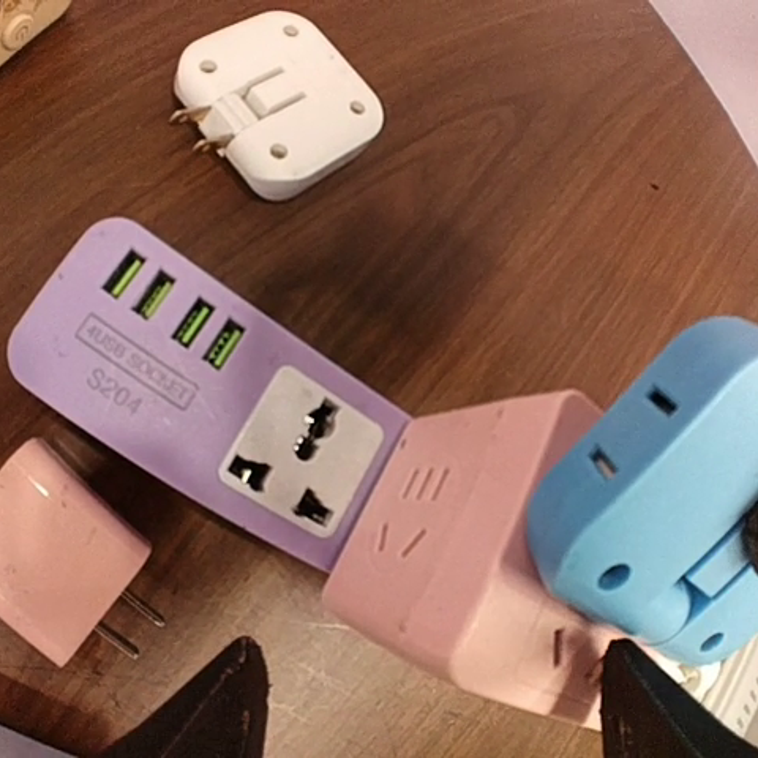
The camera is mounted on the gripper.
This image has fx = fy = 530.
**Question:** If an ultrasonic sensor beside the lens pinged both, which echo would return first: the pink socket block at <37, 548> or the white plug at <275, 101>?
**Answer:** the pink socket block

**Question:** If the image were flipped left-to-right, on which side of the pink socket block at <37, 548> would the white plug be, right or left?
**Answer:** left

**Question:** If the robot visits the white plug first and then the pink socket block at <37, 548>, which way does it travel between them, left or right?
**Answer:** left

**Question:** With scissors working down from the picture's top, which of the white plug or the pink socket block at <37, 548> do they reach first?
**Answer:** the white plug

